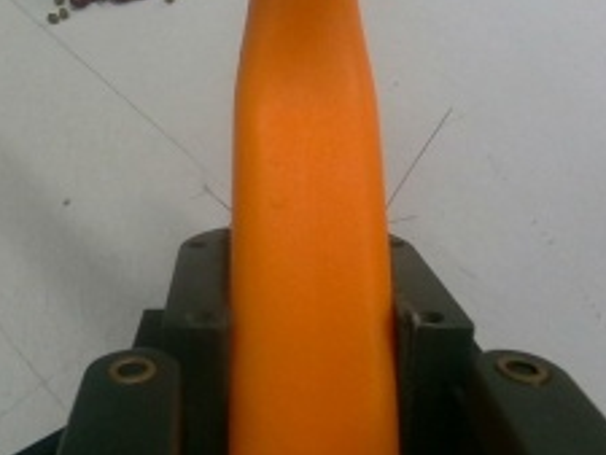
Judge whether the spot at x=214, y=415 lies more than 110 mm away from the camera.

No

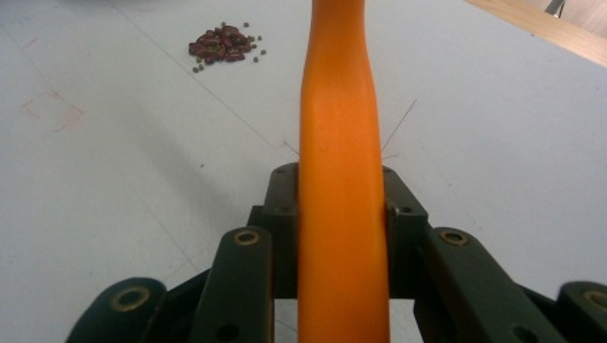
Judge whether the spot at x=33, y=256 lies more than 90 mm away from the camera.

Yes

